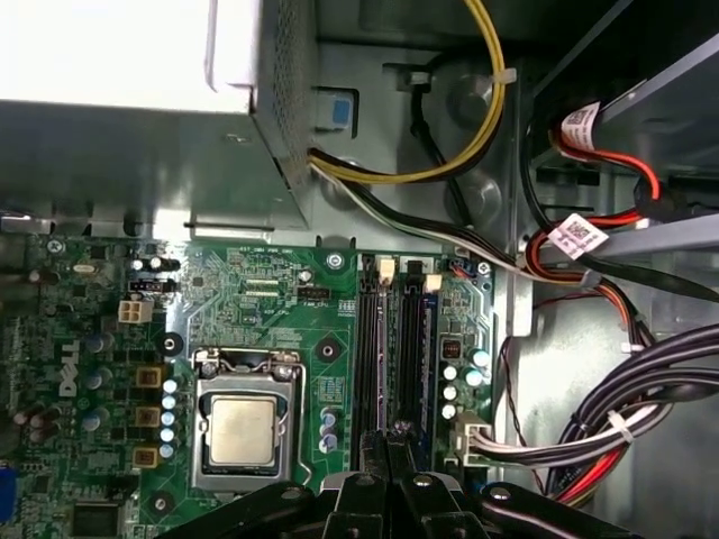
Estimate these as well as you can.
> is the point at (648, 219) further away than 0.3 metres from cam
no
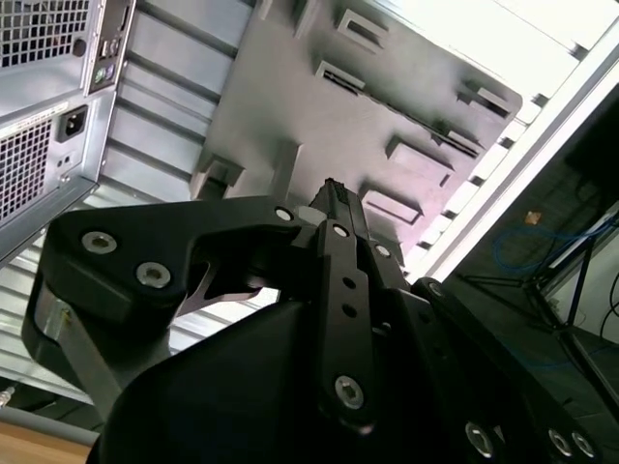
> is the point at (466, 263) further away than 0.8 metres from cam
yes
